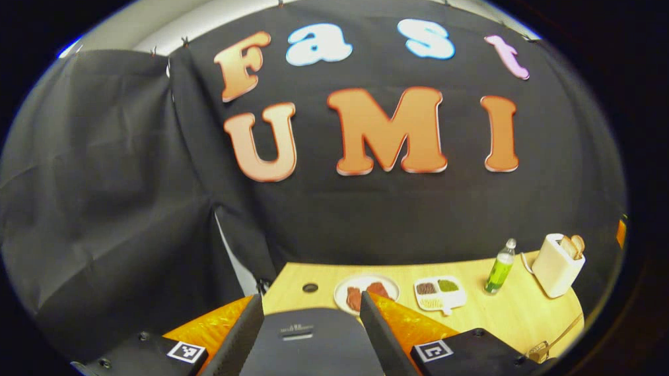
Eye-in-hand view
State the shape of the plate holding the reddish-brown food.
Round
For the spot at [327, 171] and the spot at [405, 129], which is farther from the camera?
The spot at [327, 171].
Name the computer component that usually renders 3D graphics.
The graphics card (GPU)
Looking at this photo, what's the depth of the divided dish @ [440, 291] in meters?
0.52 m.
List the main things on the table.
Plate of food, divided dish, bottle, white utensil holder
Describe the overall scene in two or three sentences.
A light wooden table with food and a few kitchen items stands in front of a black cloth backdrop. Large, colourful letters are fixed to the cloth, and the jaws of a gripper reach in from the bottom of the view.
